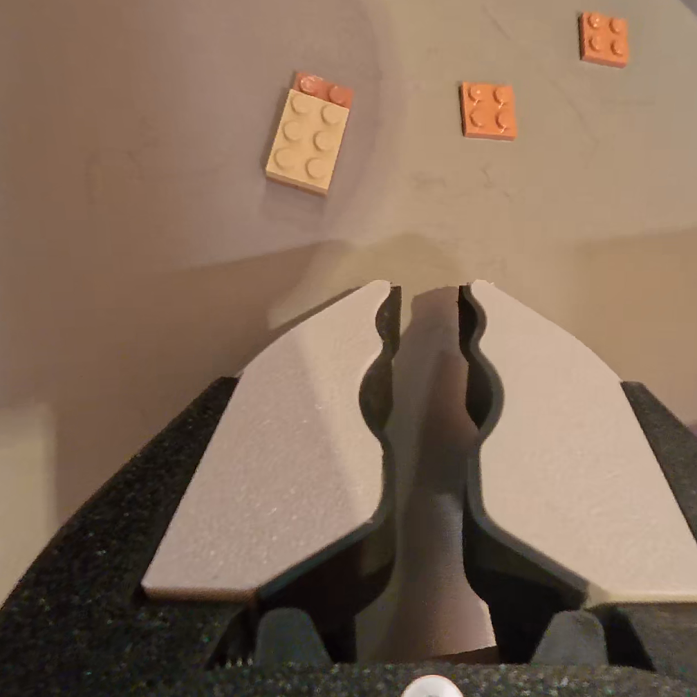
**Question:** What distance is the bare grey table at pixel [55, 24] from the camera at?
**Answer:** 14.9 cm.

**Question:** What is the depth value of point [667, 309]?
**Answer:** 16.0 cm.

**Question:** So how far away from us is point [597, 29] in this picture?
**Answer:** 16.7 cm.

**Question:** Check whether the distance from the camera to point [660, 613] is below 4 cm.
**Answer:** No.

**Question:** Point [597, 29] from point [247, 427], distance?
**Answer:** 17.0 cm.

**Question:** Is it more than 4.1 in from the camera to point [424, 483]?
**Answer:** Yes.

